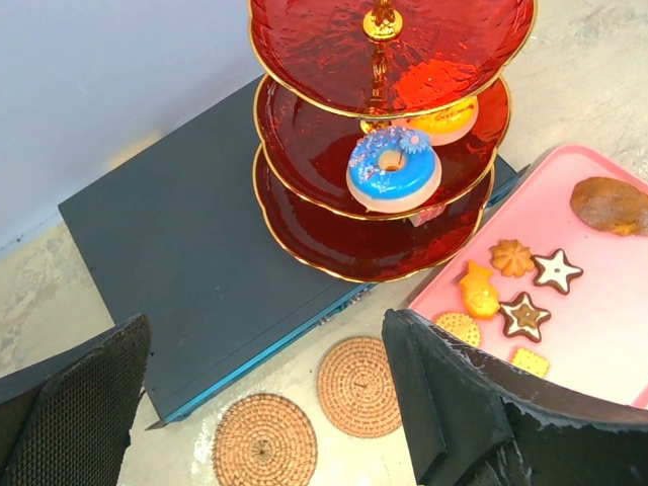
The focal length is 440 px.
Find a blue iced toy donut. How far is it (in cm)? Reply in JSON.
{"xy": [393, 167], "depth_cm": 31.3}
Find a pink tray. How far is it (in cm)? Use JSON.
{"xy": [629, 324], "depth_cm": 43.1}
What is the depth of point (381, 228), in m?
0.44
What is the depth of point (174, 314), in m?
0.45
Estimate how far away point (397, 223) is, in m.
0.44
